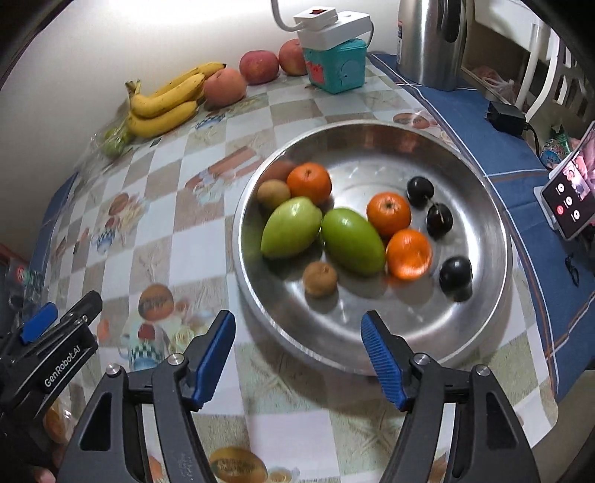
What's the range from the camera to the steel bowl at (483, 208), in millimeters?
~154 mm

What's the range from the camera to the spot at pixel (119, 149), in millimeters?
~333 mm

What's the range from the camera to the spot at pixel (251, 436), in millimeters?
~139 mm

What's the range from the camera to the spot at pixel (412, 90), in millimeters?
~267 mm

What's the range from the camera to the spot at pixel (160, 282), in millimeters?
~207 mm

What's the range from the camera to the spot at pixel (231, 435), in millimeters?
~140 mm

